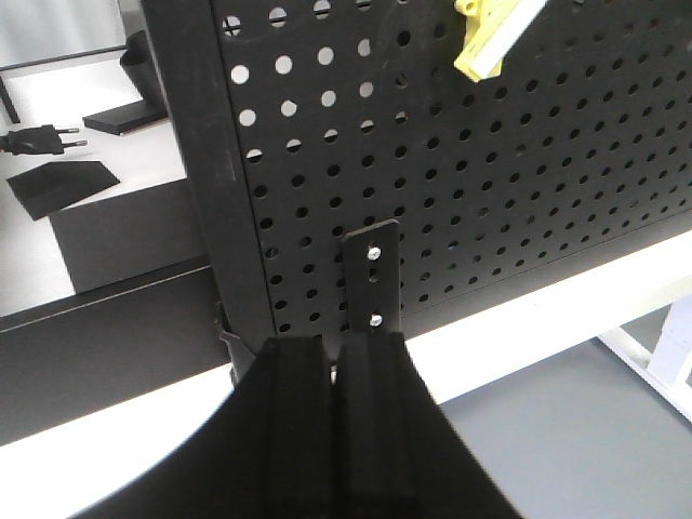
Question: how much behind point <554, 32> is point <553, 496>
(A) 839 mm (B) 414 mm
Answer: (A)

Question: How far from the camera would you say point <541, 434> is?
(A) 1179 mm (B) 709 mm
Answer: (A)

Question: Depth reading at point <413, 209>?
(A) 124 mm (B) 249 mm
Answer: (B)

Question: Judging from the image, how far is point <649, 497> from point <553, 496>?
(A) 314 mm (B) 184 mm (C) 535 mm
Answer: (B)

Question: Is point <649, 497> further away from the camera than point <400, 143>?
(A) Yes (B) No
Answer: (A)

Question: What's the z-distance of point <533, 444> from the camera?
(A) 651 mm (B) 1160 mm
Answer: (B)

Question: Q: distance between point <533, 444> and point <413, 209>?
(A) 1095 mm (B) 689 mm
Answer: (A)

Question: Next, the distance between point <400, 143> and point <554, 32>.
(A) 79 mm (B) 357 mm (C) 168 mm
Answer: (A)

